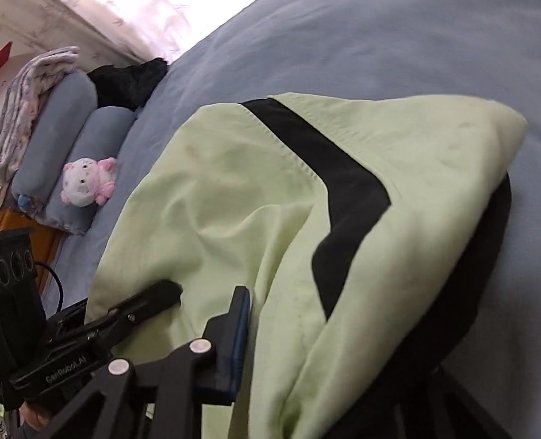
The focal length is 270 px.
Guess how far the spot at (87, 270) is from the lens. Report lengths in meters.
Estimated at 0.647 m.
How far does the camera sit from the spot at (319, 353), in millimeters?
I'd estimate 79 mm.
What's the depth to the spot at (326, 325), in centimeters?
The depth is 8.3 cm.
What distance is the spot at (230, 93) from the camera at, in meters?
0.475 m from the camera.
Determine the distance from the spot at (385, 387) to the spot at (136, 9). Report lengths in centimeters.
Straight line: 154.1 cm.
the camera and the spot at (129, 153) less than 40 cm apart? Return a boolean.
false
